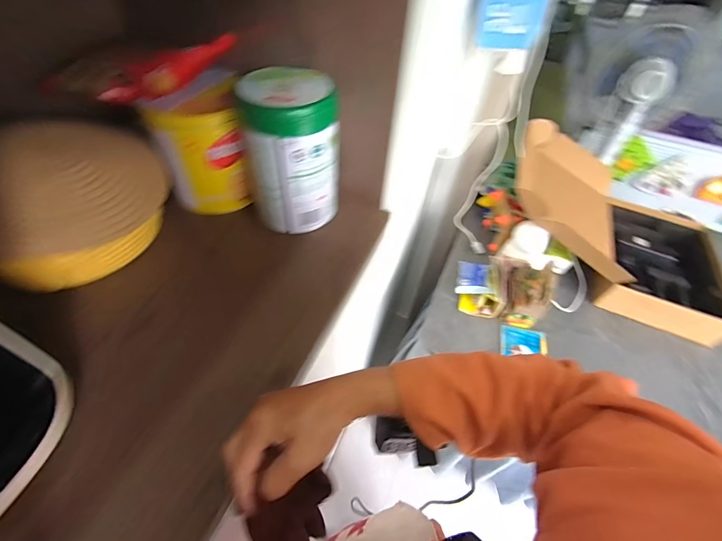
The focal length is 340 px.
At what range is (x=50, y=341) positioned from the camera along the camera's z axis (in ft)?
1.223

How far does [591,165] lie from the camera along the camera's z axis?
3.156 feet

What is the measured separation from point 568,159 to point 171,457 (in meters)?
1.122

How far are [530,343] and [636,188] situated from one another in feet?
5.630

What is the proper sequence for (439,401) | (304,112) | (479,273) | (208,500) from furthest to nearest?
(479,273)
(304,112)
(208,500)
(439,401)

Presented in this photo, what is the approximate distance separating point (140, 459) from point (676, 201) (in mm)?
2522

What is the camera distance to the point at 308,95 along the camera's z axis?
0.416 m

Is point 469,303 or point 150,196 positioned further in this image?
point 469,303

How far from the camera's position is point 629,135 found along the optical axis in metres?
1.548

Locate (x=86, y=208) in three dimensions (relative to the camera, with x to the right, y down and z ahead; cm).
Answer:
(-32.1, -7.2, 39.7)

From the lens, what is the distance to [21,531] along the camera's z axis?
0.284 meters

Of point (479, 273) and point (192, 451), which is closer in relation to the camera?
point (192, 451)

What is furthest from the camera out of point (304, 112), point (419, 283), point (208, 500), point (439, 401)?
point (419, 283)

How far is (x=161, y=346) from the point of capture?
0.404 metres

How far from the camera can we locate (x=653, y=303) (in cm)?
78.2

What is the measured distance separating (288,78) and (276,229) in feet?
0.694

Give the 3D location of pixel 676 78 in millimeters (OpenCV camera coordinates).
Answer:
(1261, -769, 1355)

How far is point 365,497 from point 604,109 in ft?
6.162

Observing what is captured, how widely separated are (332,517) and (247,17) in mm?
1277

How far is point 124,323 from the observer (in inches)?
16.55

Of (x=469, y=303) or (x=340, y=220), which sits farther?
(x=469, y=303)

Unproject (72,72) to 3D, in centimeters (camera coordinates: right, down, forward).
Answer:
(-38.3, -26.3, 45.1)

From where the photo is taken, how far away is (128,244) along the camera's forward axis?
17.97 inches
